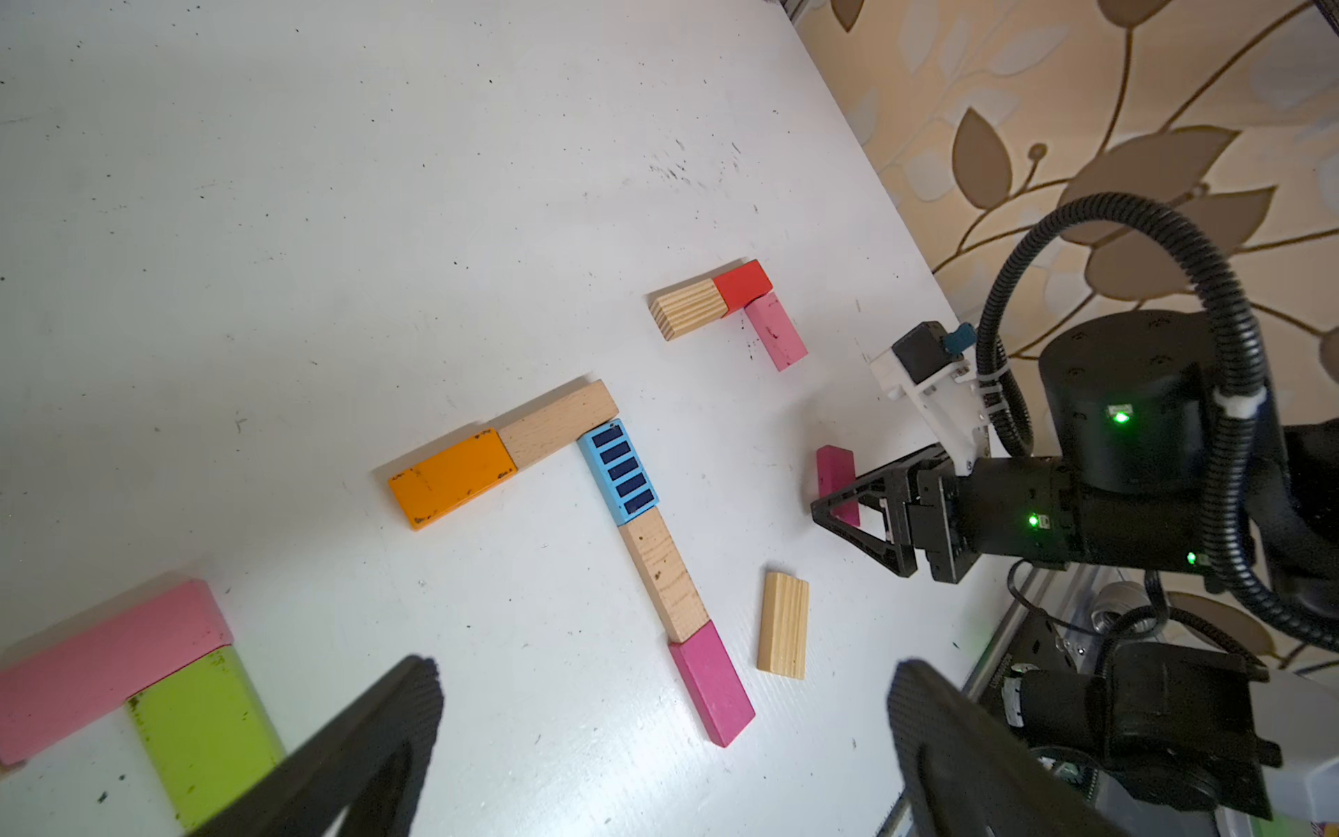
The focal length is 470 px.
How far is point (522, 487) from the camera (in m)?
0.275
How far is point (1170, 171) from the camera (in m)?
0.451
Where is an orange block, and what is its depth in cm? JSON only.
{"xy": [452, 478], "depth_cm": 24.7}
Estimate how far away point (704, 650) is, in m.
0.281
